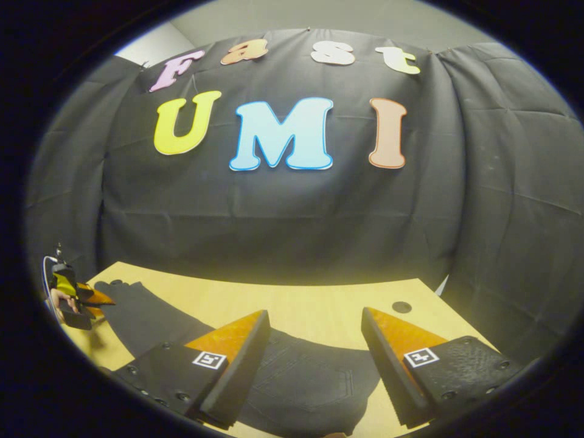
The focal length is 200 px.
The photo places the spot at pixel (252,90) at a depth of 59.0 centimeters.
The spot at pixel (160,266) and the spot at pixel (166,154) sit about 56.8 centimeters from each other.
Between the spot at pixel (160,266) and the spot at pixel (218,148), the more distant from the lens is the spot at pixel (160,266).
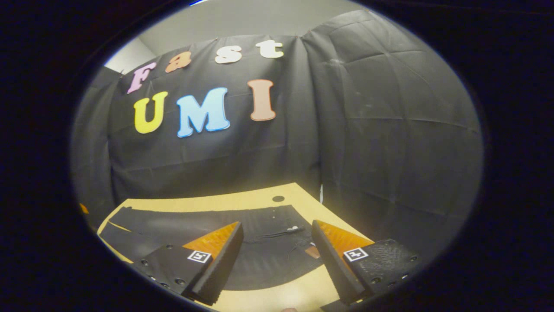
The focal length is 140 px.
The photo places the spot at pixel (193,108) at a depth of 65.3 centimeters.
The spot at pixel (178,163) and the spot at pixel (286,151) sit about 67.2 centimeters from each other.
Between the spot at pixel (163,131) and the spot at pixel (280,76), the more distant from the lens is the spot at pixel (280,76).
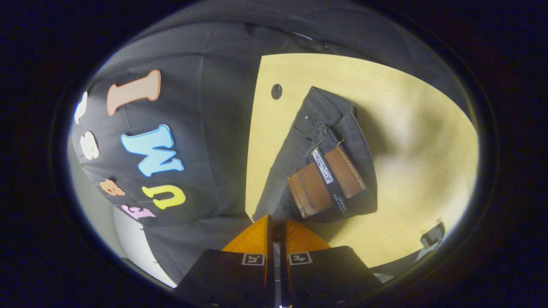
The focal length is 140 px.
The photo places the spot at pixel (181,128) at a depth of 43.7 centimeters.
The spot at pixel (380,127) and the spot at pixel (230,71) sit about 55.4 centimeters from each other.
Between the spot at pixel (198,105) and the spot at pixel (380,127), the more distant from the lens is the spot at pixel (198,105).
